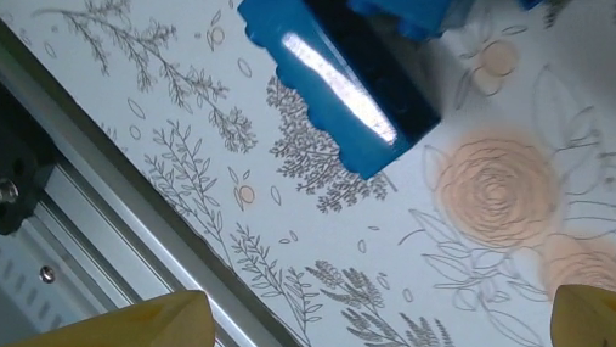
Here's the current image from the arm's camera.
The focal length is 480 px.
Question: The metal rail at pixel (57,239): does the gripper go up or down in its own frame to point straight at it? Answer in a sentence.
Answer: Move down.

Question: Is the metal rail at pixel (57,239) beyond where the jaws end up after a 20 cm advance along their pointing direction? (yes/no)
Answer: no

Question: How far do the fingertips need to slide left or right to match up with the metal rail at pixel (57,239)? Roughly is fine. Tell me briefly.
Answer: Approximately 17 cm left.

